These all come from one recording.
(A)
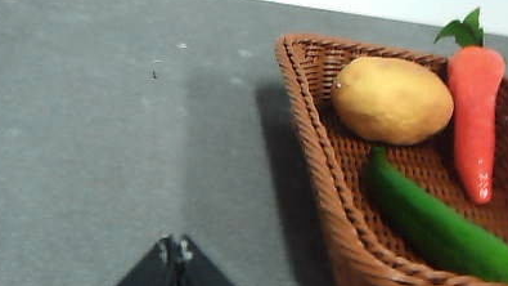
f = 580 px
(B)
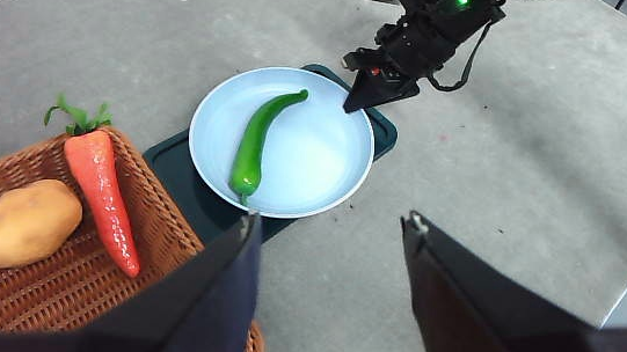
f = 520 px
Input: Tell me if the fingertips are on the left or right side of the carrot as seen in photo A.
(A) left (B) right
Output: (A) left
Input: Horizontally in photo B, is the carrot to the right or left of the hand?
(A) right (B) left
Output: (B) left
